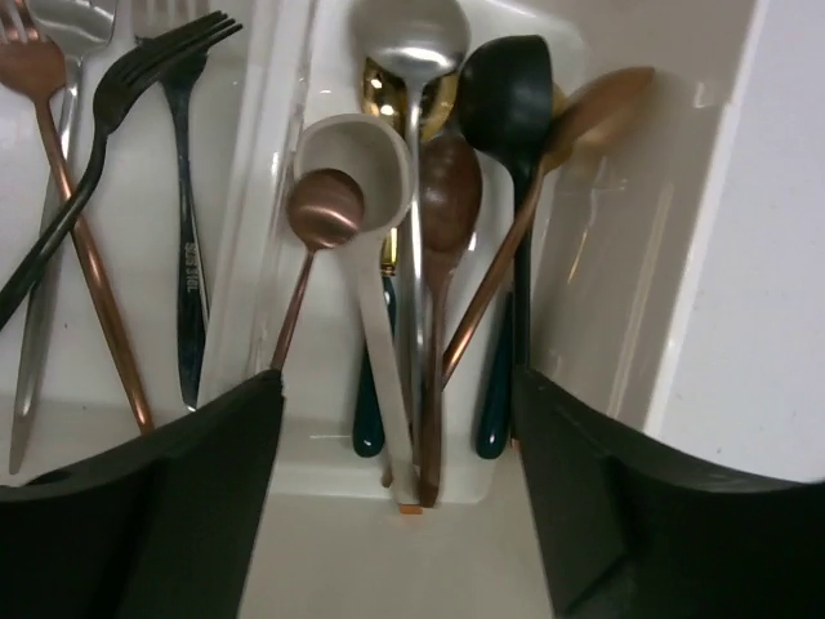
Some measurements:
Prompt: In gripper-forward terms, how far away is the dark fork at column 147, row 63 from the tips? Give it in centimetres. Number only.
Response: 10.0

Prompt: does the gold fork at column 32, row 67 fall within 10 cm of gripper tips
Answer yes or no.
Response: No.

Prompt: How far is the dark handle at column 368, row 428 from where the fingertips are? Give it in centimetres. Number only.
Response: 8.5

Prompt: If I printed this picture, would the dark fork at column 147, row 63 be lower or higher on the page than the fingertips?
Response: Higher.

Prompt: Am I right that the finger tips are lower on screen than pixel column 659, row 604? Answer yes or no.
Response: No.

